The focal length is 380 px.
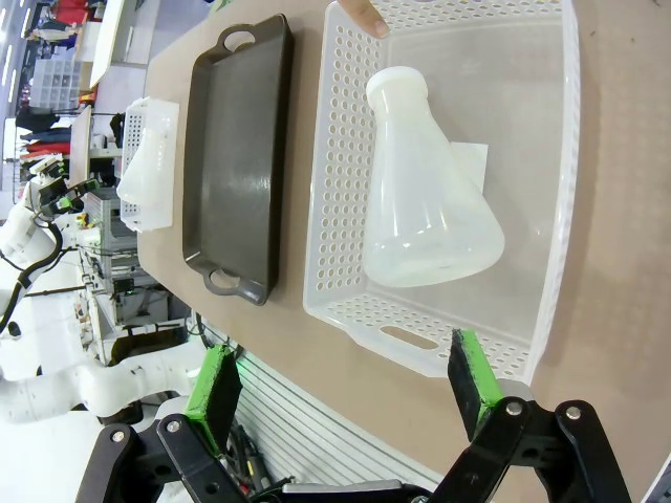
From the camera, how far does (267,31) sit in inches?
17.79

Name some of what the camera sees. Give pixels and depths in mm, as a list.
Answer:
- dark brown handled tray [235,146]: 552 mm

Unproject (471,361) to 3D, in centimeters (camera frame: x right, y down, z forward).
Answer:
(4.4, 3.3, 11.6)

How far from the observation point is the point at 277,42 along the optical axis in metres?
0.456

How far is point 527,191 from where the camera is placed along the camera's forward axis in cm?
26.2

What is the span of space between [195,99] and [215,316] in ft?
1.304

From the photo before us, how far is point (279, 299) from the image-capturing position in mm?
509

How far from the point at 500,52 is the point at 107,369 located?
1.004m

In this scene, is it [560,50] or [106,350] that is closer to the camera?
[560,50]

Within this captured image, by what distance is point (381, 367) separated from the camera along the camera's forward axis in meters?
0.391

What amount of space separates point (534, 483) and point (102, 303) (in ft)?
11.131

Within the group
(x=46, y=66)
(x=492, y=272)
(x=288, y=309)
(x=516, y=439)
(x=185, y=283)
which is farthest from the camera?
(x=46, y=66)

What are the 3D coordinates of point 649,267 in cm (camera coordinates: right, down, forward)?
(21.6, 0.5, 19.8)

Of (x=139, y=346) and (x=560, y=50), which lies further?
(x=139, y=346)

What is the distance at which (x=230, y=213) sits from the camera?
0.576 m

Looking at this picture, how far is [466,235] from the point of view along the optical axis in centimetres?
24.0

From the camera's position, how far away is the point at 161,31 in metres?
3.306

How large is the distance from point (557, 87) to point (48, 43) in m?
6.617
